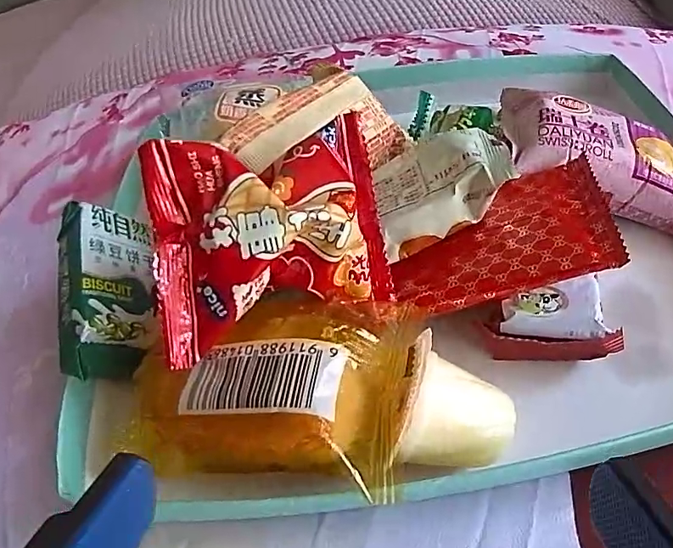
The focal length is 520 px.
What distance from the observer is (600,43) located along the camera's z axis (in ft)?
1.100

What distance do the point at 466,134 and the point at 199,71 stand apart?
0.262 m

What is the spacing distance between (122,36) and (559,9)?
17.02 inches

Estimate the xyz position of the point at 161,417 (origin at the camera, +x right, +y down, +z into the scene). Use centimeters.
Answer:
(-5.7, 4.6, 15.9)

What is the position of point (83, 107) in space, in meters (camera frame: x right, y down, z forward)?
(-0.217, -0.144, 0.395)

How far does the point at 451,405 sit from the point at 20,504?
18.5 cm

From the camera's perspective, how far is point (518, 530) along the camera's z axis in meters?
0.150

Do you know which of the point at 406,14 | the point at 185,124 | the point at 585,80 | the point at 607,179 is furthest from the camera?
the point at 406,14

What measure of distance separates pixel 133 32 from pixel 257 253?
1.471 feet

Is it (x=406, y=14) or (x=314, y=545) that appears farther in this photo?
(x=406, y=14)

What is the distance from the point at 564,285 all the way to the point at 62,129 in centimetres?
38.0

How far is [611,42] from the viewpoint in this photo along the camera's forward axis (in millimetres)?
337

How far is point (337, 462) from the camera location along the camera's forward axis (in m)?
0.143

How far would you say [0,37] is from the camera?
2.290 feet

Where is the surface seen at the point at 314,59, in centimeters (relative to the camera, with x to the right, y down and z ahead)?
(-1.7, -15.6, 35.7)

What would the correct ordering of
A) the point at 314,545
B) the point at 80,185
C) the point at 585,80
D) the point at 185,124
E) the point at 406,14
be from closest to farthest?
the point at 314,545 → the point at 185,124 → the point at 585,80 → the point at 80,185 → the point at 406,14

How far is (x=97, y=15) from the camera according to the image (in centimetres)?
57.3

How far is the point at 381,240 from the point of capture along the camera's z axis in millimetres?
181

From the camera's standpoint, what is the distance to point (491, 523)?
0.502 feet

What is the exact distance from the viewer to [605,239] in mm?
162

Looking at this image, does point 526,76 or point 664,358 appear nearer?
point 664,358

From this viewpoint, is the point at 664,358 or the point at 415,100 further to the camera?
the point at 415,100

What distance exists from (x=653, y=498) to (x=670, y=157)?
18.3 cm
